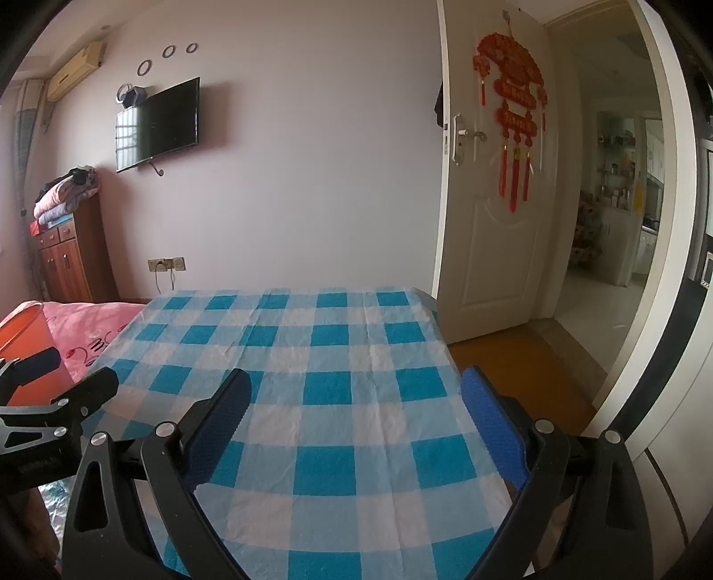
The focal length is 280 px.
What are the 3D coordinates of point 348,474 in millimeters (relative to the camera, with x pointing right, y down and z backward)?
(-10, 166, -216)

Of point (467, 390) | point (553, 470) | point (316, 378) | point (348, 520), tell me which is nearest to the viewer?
point (553, 470)

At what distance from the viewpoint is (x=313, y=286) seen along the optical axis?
1.642 meters

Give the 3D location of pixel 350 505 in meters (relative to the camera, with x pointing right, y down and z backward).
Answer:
(-0.007, 0.181, -0.187)

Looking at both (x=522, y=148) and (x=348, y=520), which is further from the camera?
(x=522, y=148)

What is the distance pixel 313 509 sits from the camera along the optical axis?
0.182m

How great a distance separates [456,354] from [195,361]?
4.075 ft

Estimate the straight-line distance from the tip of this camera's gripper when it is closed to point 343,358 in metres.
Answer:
0.249

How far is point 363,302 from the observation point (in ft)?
1.697

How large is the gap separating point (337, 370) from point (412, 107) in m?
1.405

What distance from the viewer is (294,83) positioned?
3.646ft

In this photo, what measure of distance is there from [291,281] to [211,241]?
22.37 inches

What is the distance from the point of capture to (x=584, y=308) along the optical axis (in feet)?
5.647

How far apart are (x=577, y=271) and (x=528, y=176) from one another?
7.019ft

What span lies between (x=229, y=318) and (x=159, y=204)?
152.8cm

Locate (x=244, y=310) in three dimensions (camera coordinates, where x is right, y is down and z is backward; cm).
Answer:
(-21.6, 2.7, -48.4)

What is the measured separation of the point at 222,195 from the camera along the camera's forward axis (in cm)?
137.7

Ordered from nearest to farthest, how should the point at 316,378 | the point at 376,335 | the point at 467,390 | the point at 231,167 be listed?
the point at 467,390 < the point at 316,378 < the point at 376,335 < the point at 231,167

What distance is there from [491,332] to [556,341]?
472mm

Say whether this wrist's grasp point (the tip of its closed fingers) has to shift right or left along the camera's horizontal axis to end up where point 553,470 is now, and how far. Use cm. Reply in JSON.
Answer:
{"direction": "right", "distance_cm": 5.1}

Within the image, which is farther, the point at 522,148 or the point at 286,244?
the point at 286,244

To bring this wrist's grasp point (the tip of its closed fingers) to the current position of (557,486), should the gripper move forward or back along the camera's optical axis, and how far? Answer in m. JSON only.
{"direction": "back", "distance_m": 0.087}

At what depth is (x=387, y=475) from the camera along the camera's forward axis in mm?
215

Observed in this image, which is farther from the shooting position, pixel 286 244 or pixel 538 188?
pixel 286 244

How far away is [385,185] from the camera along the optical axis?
1.386 metres

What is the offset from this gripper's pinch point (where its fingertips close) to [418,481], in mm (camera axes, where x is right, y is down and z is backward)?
(53, 134, -79)

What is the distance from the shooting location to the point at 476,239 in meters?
1.140
